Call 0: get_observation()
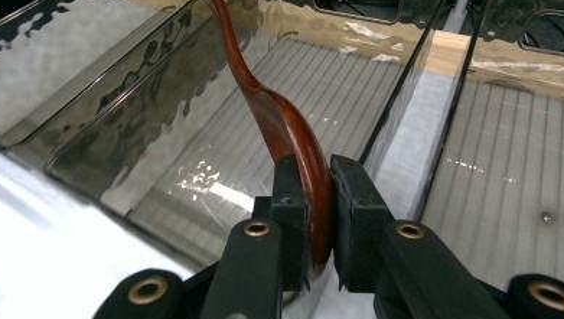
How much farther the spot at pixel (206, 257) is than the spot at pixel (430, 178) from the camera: 0.065 m.
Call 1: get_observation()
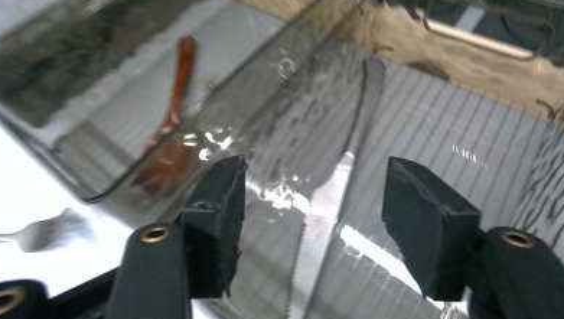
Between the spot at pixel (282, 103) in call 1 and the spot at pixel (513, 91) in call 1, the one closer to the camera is the spot at pixel (282, 103) in call 1.
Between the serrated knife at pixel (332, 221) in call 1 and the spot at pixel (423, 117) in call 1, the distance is 0.113 m.
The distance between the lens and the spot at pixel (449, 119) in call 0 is 0.160 m.
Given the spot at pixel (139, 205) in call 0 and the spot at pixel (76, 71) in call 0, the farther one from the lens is the spot at pixel (76, 71) in call 0.
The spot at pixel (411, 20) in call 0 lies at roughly 0.268 m from the camera.
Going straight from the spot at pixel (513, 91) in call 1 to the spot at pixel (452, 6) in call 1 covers 0.081 m.
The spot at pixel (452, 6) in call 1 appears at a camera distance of 0.230 m.
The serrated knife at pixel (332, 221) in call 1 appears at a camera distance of 0.211 m.
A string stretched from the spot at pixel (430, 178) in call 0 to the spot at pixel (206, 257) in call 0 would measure 0.145 m.
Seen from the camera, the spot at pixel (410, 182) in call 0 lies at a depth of 0.219 m.
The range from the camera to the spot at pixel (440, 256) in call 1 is 0.071 m.
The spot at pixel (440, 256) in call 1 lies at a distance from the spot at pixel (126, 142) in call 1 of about 0.260 m.
